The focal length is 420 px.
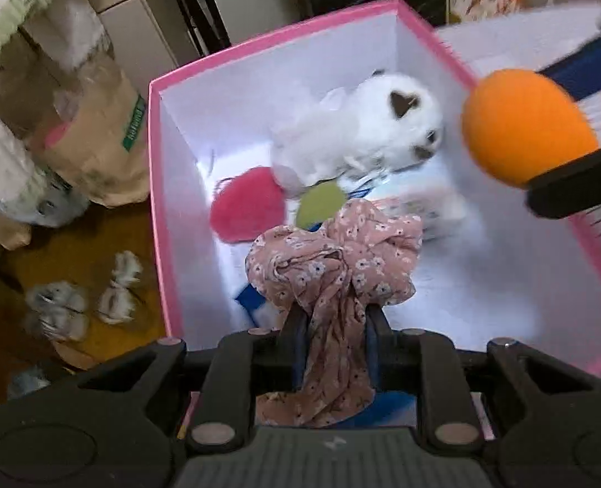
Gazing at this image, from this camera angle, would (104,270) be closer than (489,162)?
No

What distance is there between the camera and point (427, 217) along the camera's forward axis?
0.909 feet

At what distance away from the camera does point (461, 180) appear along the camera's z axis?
0.297 meters

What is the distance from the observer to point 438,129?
28.3cm

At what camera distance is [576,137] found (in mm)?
101

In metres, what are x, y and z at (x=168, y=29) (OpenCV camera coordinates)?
(-0.408, -0.630, 1.082)

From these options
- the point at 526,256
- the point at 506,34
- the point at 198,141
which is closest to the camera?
the point at 526,256

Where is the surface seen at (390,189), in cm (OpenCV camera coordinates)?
(6.6, -4.0, 29.8)

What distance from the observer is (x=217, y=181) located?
0.359 meters

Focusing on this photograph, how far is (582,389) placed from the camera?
0.072m

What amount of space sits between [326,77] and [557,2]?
3.783 ft

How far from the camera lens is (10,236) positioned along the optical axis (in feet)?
3.556

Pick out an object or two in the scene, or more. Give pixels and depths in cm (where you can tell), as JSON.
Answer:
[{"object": "white plush", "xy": [383, 118], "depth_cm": 27.2}, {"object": "red puff", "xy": [247, 203], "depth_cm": 30.1}, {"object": "green sponge", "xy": [321, 202], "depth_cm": 29.3}, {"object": "pink box", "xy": [271, 35]}, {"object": "paper bag", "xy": [100, 134], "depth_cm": 88.9}, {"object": "pink floral cloth", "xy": [333, 262], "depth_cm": 15.2}]

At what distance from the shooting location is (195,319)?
0.715 feet

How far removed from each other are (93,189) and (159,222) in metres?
0.882

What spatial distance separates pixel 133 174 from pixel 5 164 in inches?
15.06

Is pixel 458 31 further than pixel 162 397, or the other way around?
pixel 458 31

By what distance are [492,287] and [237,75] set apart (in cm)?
24.5
